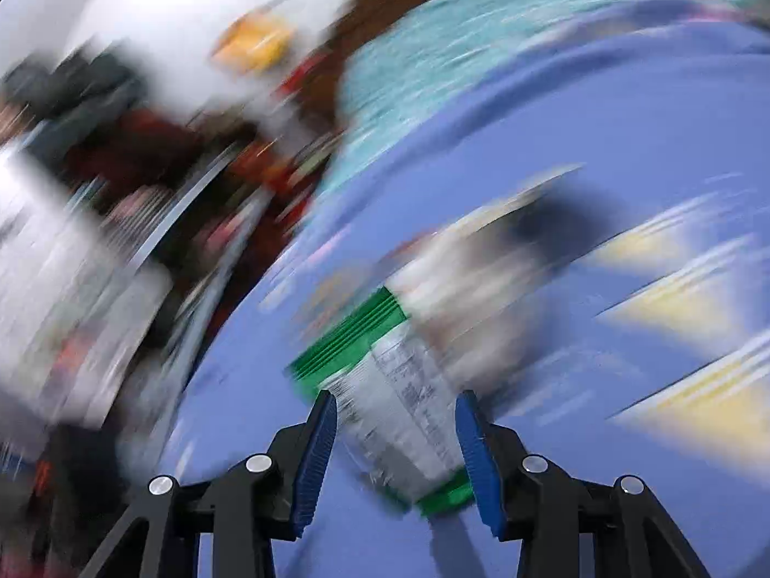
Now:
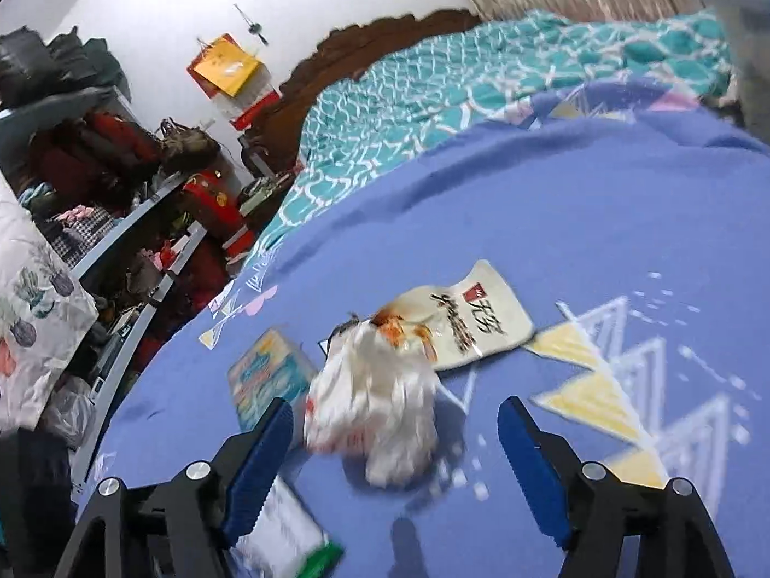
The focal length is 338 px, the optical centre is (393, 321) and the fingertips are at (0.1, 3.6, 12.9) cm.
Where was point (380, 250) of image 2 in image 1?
[436, 184]
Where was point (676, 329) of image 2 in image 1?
[759, 226]
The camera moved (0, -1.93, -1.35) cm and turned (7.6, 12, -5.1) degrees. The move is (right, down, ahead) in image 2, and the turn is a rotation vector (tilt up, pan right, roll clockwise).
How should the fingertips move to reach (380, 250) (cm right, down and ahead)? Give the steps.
Match in image 1: (436, 184)
Lens distortion: too large to triangulate
Estimated depth: about 34.4 cm
Right of the camera = (x - centre x) * depth / focal length = (380 - 393) * 34.4 / 338 = -1.3 cm
Down from the camera = (y - centre y) * depth / focal length = (250 - 321) * 34.4 / 338 = -7.2 cm
From the fingertips = (right, down, depth) - fingertips = (-1.3, -7.2, 34.4) - (0.1, 3.6, 12.9) = (-1.4, -10.8, 21.5) cm
Between the fingers? no
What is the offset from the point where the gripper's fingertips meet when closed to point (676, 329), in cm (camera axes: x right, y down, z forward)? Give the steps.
Match in image 1: (759, 226)
Lens distortion: too large to triangulate
Estimated depth: about 12.6 cm
Right of the camera: about 14.3 cm
Down from the camera: about 0.4 cm
From the fingertips = (right, down, depth) - fingertips = (14.3, 0.4, 12.6) - (0.1, 3.6, 12.9) = (14.2, -3.2, -0.3) cm
Between the fingers? no
